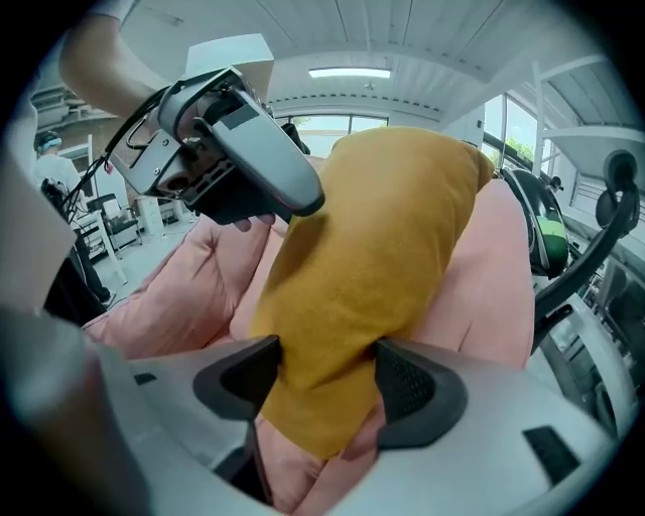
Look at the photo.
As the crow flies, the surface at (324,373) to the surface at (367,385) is 3.1 centimetres.
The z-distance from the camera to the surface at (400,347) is 6.5 centimetres.
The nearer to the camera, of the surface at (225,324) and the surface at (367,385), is the surface at (367,385).
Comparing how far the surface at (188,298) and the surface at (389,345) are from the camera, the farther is the surface at (188,298).
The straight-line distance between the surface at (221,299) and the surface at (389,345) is 38.2 centimetres.
